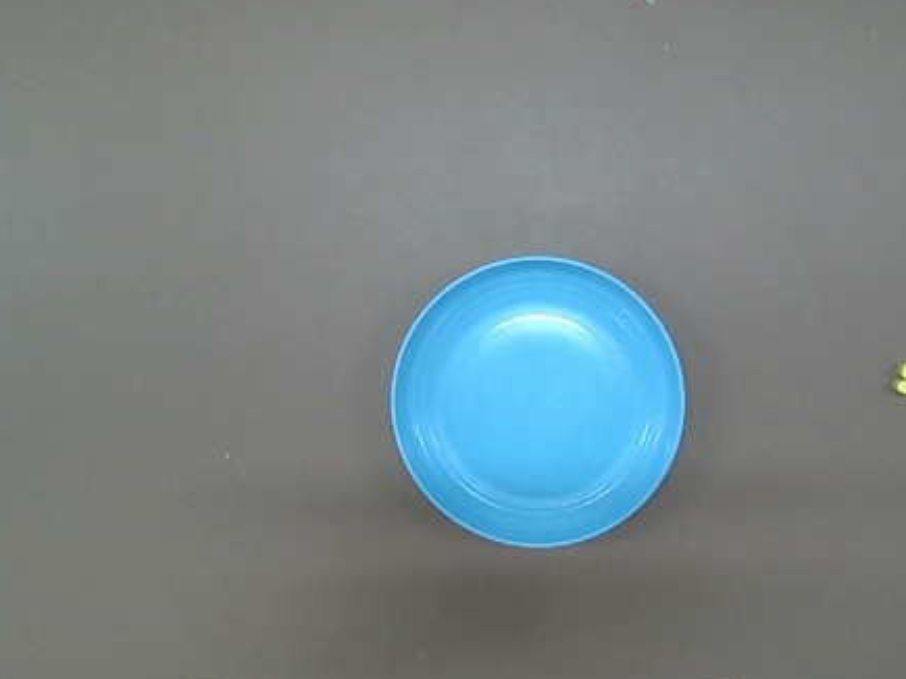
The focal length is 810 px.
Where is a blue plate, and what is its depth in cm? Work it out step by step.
Pixel: (540, 405)
Opposite edges: (434, 298), (642, 506)
Apparent size = sqrt((642 - 434)^2 + (506 - 298)^2) = 294 px
Physical size: about 19.9 cm
Depth = focal length * physical size / apparent size = 810 * 19.9 / 294 = 54.8 cm
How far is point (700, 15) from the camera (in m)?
0.539
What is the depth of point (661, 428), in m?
0.552
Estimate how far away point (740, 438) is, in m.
0.570
